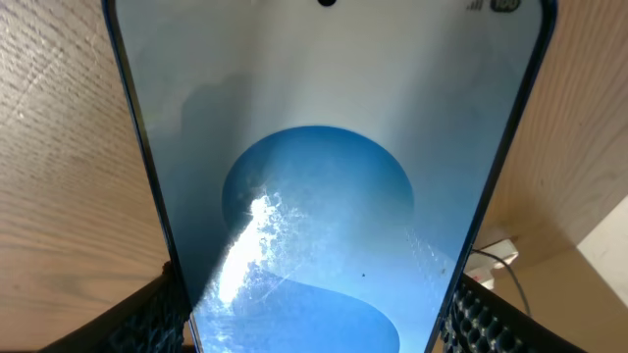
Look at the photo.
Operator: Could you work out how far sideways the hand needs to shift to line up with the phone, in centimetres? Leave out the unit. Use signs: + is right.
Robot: +0.3
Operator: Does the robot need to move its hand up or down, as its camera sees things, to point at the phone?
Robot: up
